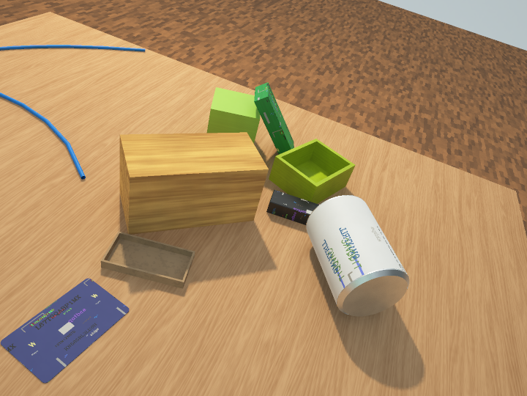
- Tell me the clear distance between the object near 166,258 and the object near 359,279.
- 13 centimeters
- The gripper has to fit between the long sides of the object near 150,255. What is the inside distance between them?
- 4 centimeters
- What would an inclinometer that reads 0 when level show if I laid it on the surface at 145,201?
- 90 deg
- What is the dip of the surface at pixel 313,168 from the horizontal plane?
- 1 deg
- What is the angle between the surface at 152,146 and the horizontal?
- 0 deg
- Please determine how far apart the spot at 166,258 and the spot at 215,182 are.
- 9 centimeters
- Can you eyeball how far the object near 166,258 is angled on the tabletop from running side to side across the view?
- 8 deg
